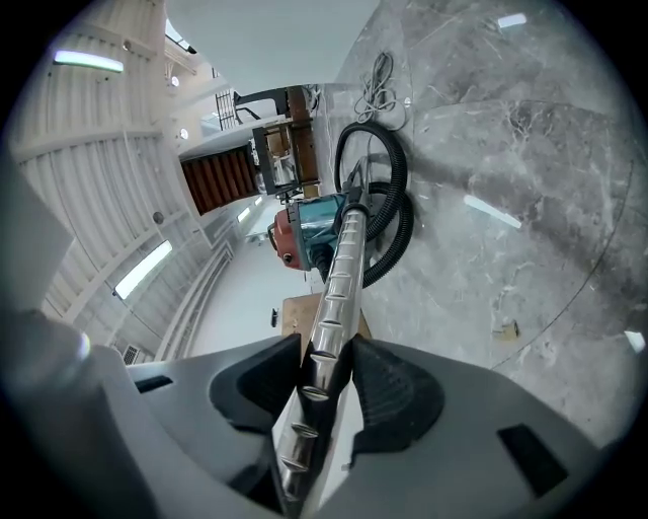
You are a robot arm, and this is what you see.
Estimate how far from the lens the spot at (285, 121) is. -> Depth: 1.86 m.
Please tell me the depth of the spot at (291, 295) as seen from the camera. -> Roughly 2.50 m from the viewpoint.
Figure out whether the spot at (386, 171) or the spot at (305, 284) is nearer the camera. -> That would be the spot at (386, 171).
